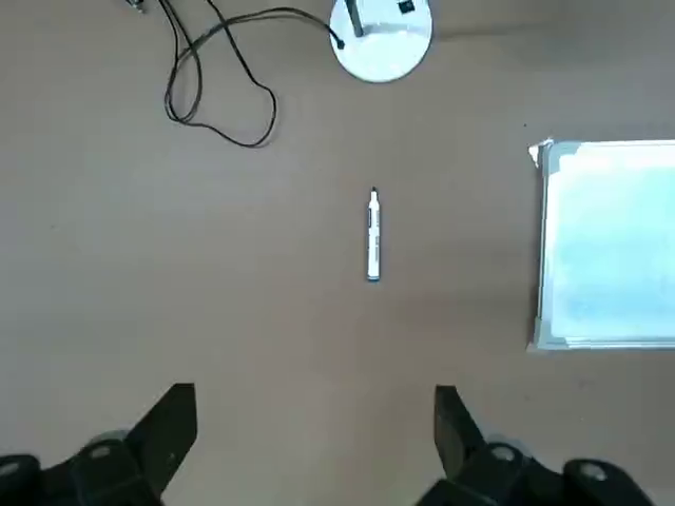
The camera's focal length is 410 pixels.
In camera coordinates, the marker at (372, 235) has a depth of 59.3 centimeters.
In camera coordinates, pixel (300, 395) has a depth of 63.3 centimeters.
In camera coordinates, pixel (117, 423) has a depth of 65.7 centimeters.
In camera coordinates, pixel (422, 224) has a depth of 59.3 centimeters.
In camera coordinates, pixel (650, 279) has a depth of 57.8 centimeters.
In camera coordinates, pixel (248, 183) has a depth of 60.0 centimeters.
